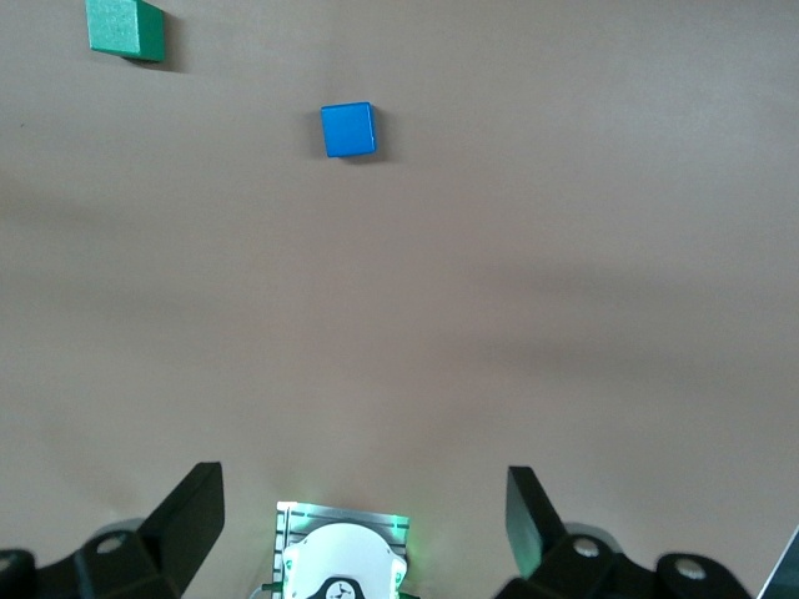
Let me know the depth of the blue cube at pixel [347, 124]. Report lengths in meters. 0.485 m.
the blue cube at pixel [347, 124] how wide
Report lengths in meters. About 0.051 m.
What's the camera depth reading for the green cube at pixel [126, 28]? Report lengths in meters. Maybe 0.455 m.
